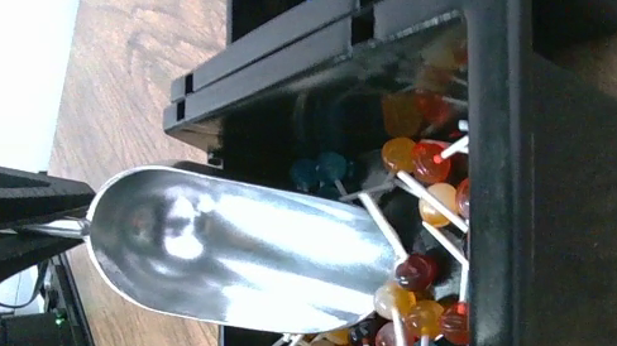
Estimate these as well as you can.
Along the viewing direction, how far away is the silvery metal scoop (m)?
0.191 meters

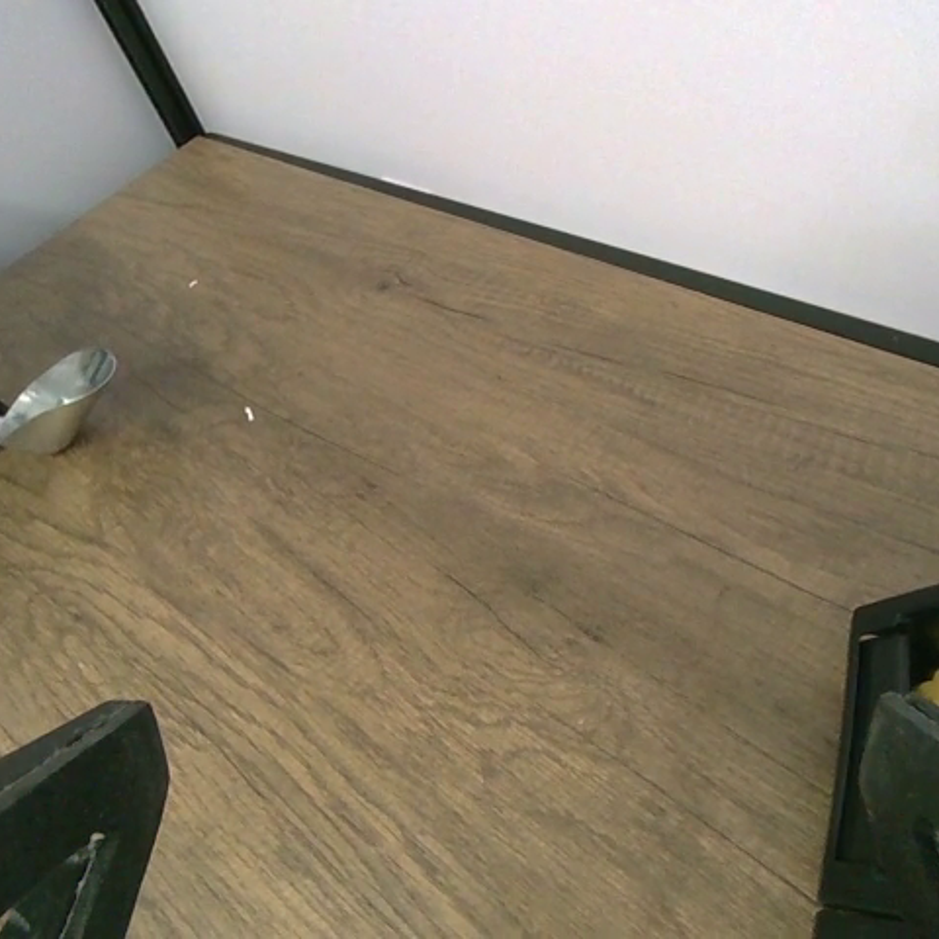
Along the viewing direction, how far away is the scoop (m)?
0.514 meters

